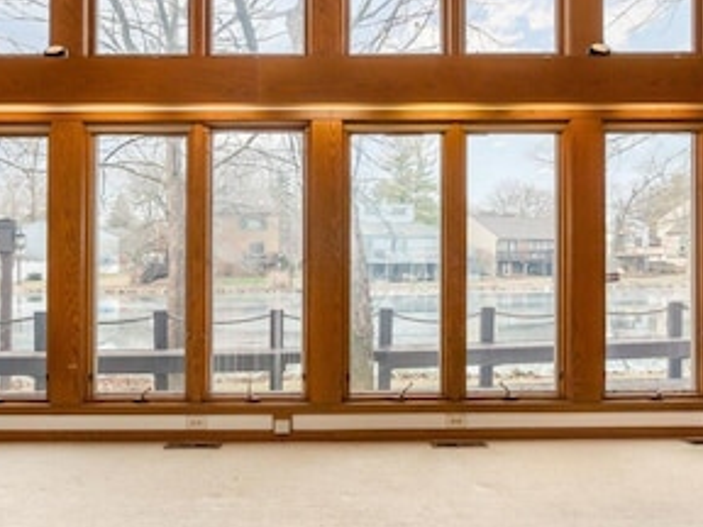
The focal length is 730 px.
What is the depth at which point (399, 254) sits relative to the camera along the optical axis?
549 centimetres

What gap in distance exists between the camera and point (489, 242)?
5522 millimetres

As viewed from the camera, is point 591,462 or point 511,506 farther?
point 591,462

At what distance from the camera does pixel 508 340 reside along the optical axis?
5.53 m

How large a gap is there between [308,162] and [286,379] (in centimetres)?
162

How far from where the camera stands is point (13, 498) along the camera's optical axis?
3.87 meters

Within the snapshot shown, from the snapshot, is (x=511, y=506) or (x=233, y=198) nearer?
(x=511, y=506)

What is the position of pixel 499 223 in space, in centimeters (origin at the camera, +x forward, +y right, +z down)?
(552, 109, -30)

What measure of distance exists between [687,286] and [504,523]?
291 cm

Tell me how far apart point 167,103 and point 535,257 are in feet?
9.53

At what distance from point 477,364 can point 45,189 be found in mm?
3472

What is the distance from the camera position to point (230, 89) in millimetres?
5096

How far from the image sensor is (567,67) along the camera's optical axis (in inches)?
206

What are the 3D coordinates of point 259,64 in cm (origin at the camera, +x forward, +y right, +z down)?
(511, -64, -138)

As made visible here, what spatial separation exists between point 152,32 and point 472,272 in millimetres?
2949

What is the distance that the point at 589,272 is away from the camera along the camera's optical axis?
17.8 ft

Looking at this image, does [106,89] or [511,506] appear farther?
[106,89]

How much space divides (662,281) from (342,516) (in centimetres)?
326

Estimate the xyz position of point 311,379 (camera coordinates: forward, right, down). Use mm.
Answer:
(5346, -301, 854)

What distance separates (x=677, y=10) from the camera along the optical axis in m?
5.57

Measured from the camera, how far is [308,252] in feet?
17.6
